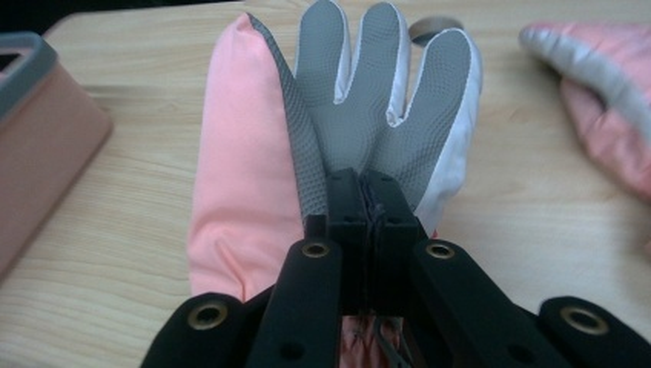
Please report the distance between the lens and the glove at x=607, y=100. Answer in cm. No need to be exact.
18

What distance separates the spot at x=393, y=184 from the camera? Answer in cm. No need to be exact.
10

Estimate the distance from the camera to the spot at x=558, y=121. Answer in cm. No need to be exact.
22

